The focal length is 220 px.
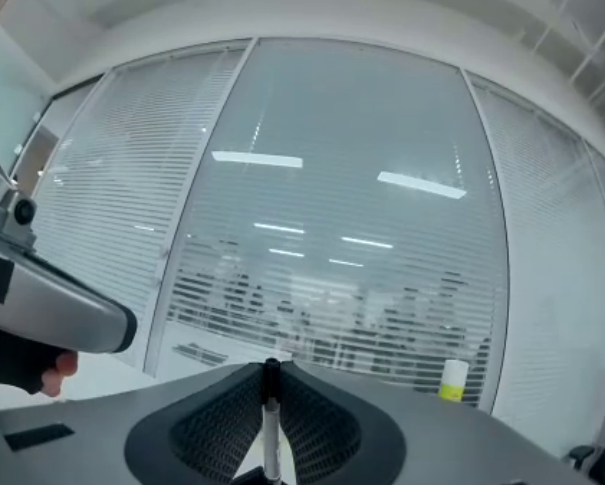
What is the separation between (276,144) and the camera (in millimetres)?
701

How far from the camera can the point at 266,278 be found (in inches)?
22.71

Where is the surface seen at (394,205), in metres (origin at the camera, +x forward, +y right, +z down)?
(0.635, 0.277, -0.113)

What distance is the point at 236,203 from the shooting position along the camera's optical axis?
0.640 metres

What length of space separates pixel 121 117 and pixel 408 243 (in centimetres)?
137.7

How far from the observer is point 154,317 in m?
0.531

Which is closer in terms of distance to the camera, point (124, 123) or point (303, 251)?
point (303, 251)

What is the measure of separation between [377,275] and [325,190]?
0.944ft

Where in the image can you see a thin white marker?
(272,439)

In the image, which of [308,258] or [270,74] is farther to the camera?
[270,74]

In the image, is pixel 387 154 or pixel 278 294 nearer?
pixel 278 294

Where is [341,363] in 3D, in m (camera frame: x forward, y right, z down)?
(0.514, 0.105, 0.309)

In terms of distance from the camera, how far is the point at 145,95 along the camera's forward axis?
0.834m

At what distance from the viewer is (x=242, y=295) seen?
22.18 inches

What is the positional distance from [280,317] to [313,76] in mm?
940

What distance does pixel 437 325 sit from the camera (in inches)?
21.04

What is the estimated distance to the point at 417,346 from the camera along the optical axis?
0.521m

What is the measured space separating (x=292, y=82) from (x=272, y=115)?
216 mm
